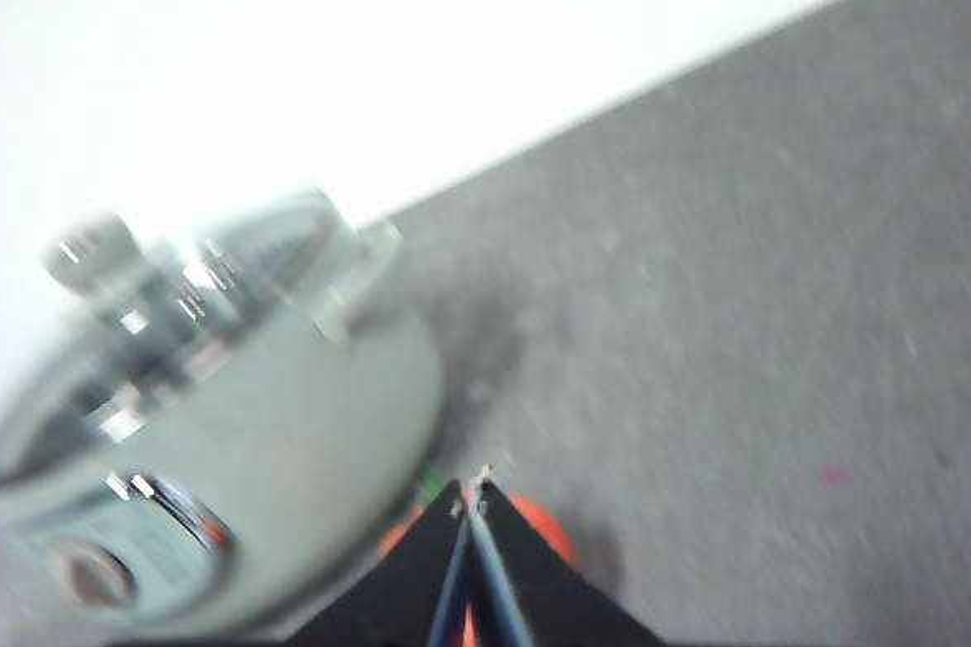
The pot at column 217, row 459 is located 22.6 cm from the end effector's fingertips.
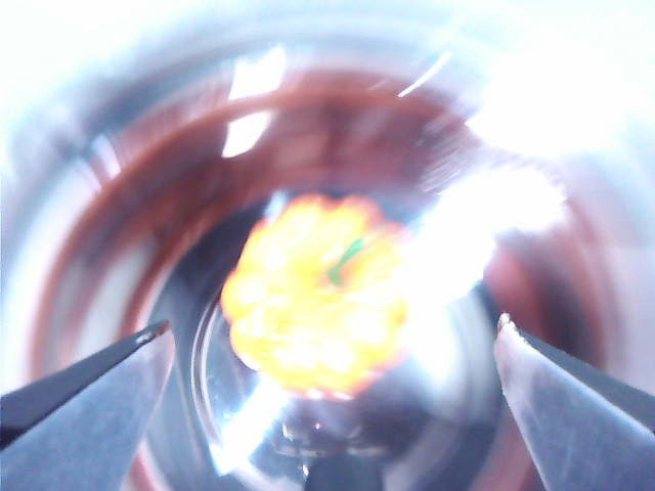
The pumpkin at column 312, row 297 is located 4.2 cm from the end effector's fingertips.
